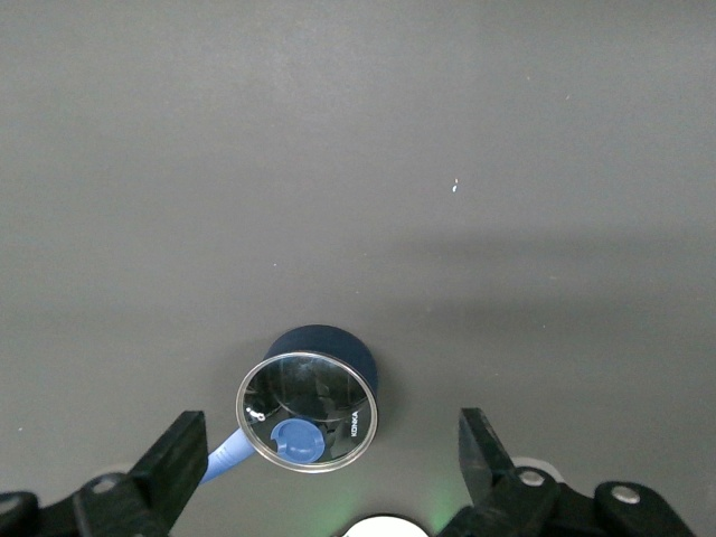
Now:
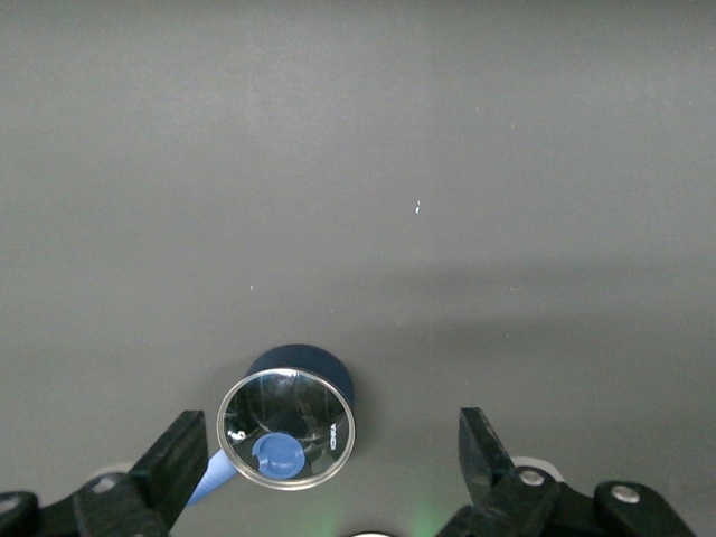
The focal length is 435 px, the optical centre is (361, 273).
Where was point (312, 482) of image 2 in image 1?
[332, 466]
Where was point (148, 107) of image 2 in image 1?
[169, 69]
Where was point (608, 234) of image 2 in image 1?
[665, 221]
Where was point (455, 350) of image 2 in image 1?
[487, 339]
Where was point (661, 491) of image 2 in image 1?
[699, 495]
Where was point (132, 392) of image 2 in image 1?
[153, 364]
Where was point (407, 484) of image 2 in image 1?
[428, 471]
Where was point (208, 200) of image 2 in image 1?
[231, 171]
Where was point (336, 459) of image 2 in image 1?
[357, 444]
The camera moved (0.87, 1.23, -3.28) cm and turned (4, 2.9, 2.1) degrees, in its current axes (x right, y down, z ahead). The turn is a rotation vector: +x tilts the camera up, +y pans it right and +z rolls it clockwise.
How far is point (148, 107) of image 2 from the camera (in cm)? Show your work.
Same point in image 1: (169, 69)
Lens distortion: small
Corrected for the turn = (169, 69) rotated by (-4, -2.9, -2.1) degrees = (141, 108)
Shift in x = 141 - 148 = -7 px, too small to triangulate
Estimated depth ≈ 51.9 cm
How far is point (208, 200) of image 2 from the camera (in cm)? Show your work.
Same point in image 1: (231, 171)
Lens distortion: small
Corrected for the turn = (231, 171) rotated by (-4, -2.9, -2.1) degrees = (205, 206)
Shift in y = 206 - 200 = 6 px, too small to triangulate
Estimated depth ≈ 54.6 cm
